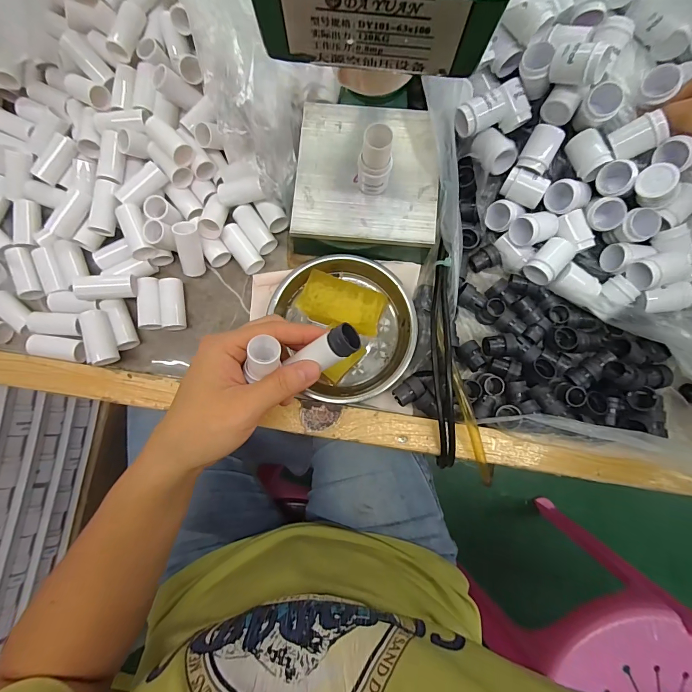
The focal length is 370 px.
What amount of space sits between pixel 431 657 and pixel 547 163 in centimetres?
36.6

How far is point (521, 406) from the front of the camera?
31.5 cm

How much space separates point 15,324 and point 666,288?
56.0cm

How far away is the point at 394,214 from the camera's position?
311mm

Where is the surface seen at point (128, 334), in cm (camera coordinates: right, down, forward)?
(-19.9, -1.1, 33.2)

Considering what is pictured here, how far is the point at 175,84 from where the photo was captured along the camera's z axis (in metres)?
0.325

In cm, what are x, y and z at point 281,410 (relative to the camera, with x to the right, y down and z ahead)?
(-5.5, 5.5, 31.4)

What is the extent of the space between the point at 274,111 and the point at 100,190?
174 mm

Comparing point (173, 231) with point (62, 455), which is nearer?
point (173, 231)

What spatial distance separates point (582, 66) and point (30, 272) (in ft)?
1.620

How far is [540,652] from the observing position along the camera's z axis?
562mm

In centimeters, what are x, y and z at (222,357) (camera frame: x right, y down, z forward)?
(-7.9, 0.7, 23.2)

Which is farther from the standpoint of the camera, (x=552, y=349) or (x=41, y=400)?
(x=41, y=400)

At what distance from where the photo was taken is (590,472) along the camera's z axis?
307 millimetres

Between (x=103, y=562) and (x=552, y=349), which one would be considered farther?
(x=552, y=349)

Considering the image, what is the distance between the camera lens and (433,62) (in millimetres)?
154

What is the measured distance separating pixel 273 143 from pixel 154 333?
20.2 centimetres

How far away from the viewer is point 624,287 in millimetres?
312

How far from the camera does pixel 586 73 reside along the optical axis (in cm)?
27.7

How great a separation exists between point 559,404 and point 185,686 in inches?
12.80

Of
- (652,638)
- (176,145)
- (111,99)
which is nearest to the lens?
(176,145)

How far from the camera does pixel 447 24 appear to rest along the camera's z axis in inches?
5.44

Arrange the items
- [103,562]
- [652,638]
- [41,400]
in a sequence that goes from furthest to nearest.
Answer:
[652,638] > [41,400] > [103,562]
